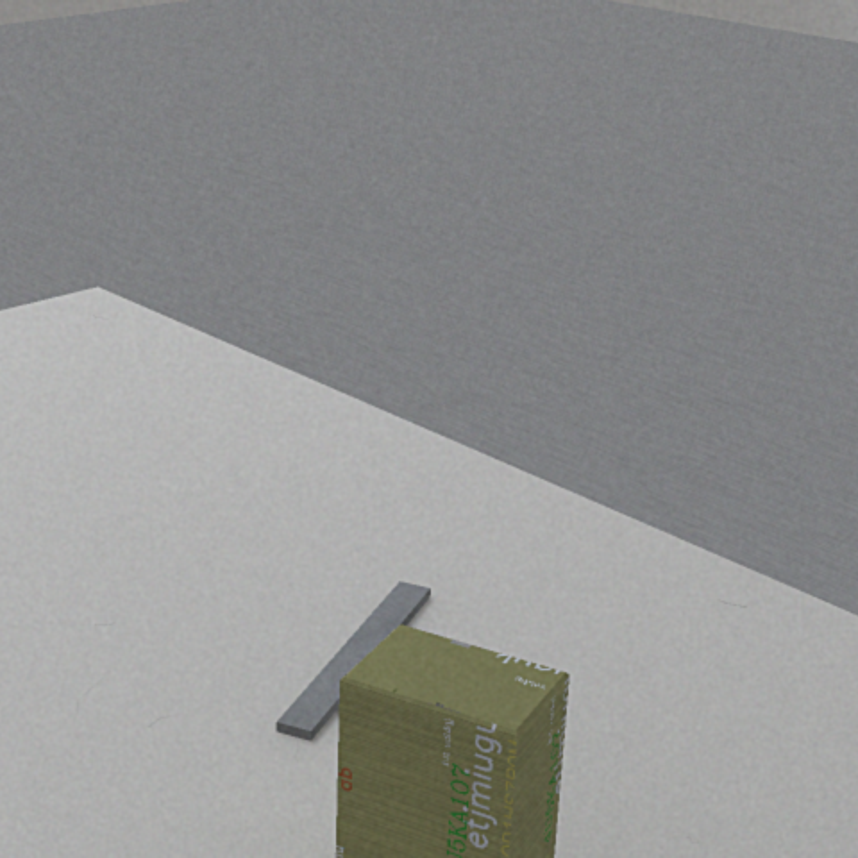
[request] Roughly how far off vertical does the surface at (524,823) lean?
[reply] 0 degrees
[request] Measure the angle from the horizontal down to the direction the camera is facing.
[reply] 23 degrees
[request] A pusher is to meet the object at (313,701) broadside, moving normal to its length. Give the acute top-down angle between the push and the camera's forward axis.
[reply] 69 degrees
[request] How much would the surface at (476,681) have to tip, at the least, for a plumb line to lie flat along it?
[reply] 90 degrees
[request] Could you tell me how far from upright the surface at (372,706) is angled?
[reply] 0 degrees
